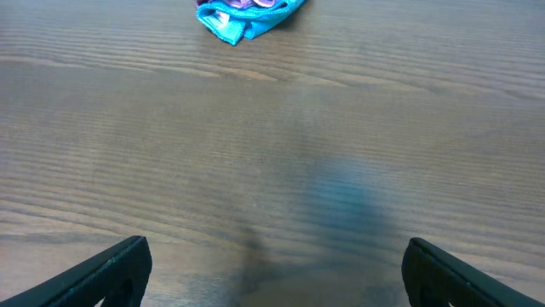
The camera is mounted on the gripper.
From the viewpoint of this photo, pixel column 168, row 181 is 0.230 metres away.
Straight-line distance, pixel column 147, row 256 to pixel column 100, row 115: 0.231 metres.
From where the picture was taken, pixel column 100, row 115 is about 0.273 metres away.
The z-distance from the camera to pixel column 146, row 96 is 0.287 metres.
